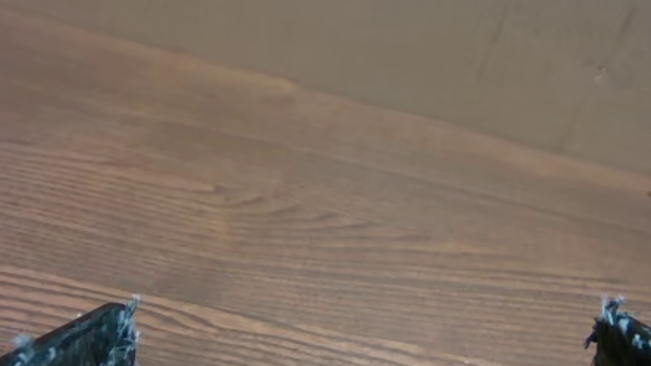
### What's the depth of point x=36, y=262 in this frame? (Unit: centimeters) Answer in JSON.
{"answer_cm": 30.6}

### Give me the depth of point x=74, y=212. (Unit: centimeters) Answer in JSON.
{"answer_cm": 34.7}

### So how far is point x=487, y=337 from point x=419, y=72? (Unit: centimeters) Answer in JSON.
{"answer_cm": 36.5}

### Report the depth value at point x=494, y=235. (Unit: centimeters) Answer in JSON.
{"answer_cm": 42.6}

### Give me the depth of point x=349, y=360. (Unit: centimeters) Answer in JSON.
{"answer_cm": 28.9}

### Which of point x=487, y=337 and point x=419, y=72 is at the greater distance from the camera? Answer in JSON.
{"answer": "point x=419, y=72"}

### Please determine how far apart point x=74, y=212 and point x=349, y=360 are. (Unit: centimeters) Answer in JSON.
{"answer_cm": 21.3}

### What is the depth value of point x=303, y=8? (Unit: centimeters) Answer in JSON.
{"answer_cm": 57.0}

